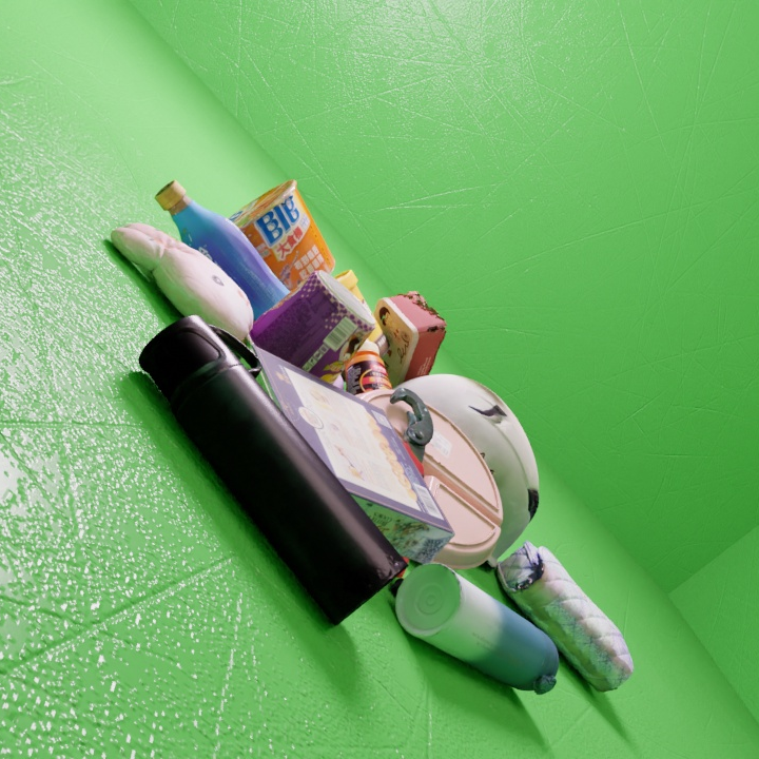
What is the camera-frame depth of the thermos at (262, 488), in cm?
71.1
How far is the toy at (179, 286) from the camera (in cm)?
93.2
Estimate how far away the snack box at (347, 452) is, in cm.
86.6
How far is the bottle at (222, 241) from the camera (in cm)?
105.0
